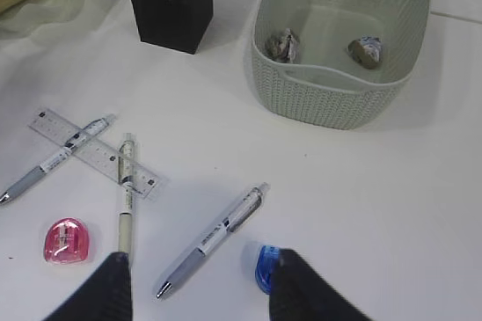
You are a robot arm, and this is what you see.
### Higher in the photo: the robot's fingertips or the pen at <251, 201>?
the pen at <251, 201>

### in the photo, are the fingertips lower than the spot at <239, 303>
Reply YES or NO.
NO

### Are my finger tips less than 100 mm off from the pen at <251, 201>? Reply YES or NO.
NO

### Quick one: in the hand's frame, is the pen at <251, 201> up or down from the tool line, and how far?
down: 125 mm

